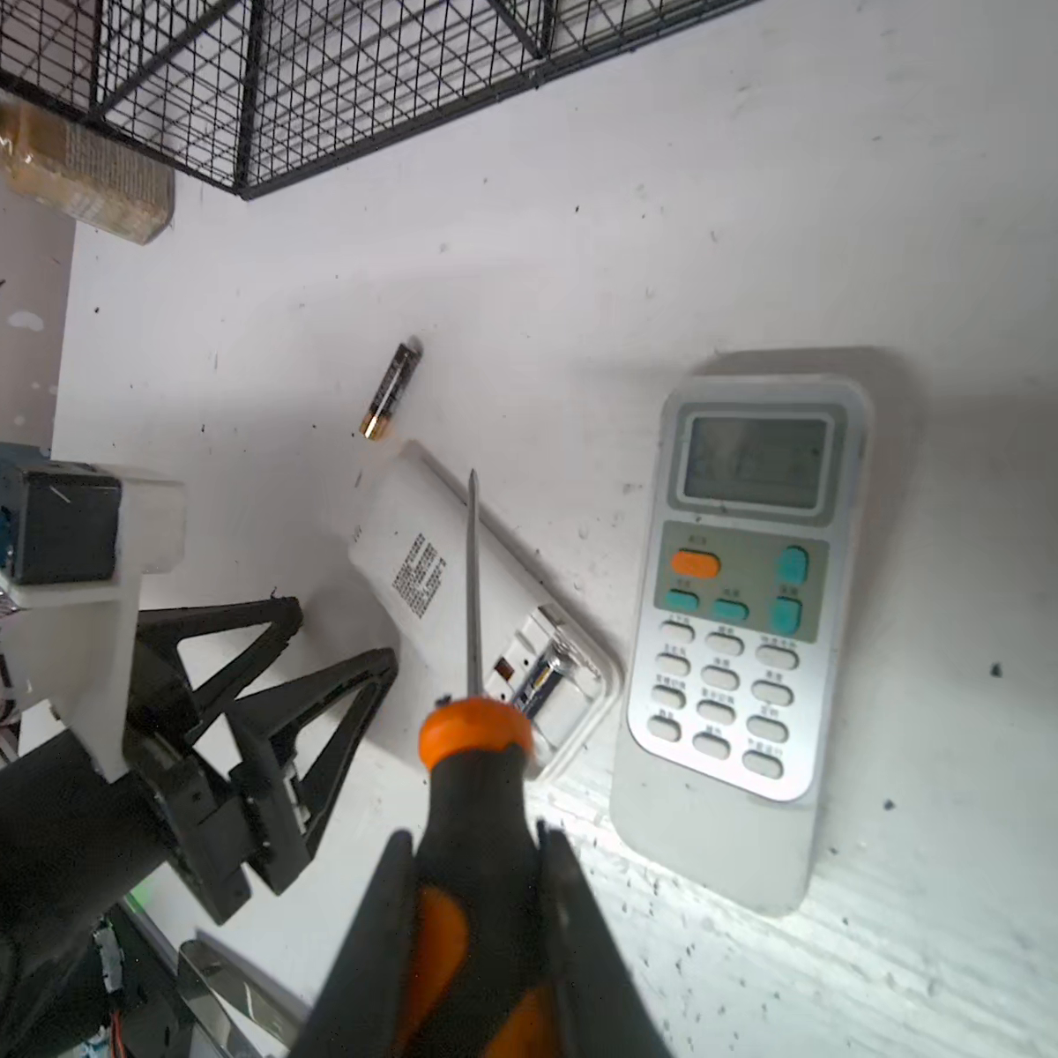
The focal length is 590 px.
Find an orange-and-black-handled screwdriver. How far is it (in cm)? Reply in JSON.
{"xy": [478, 994], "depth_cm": 6.6}
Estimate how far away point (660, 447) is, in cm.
18.0
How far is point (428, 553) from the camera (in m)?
0.234
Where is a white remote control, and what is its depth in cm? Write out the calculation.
Position in the image: (760, 450)
Endpoints: (704, 883), (773, 376)
Size in the image = sqrt((773 - 704)^2 + (883 - 376)^2) = 512 px
Real size: about 13.4 cm
Distance = focal length * real size / size in the image = 590 * 13.4 / 512 = 15.4 cm
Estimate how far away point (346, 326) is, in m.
0.298
